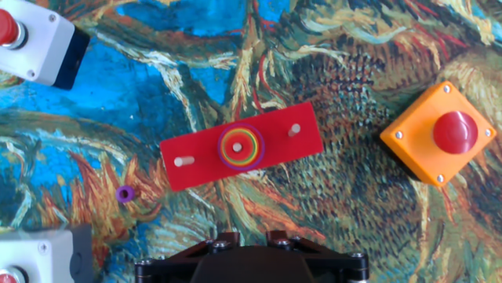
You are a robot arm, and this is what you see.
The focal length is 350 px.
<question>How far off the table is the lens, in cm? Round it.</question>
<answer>About 40 centimeters</answer>
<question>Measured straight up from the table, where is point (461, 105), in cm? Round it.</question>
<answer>About 6 centimeters</answer>
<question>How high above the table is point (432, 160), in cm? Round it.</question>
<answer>About 6 centimeters</answer>
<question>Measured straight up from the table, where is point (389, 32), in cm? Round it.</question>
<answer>About 0 centimeters</answer>
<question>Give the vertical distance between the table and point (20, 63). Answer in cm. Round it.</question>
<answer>About 7 centimeters</answer>
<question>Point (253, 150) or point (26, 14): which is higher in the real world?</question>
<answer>Point (26, 14)</answer>
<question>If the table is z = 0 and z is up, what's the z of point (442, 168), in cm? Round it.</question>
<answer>About 6 centimeters</answer>
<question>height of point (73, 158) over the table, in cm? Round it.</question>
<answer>About 0 centimeters</answer>
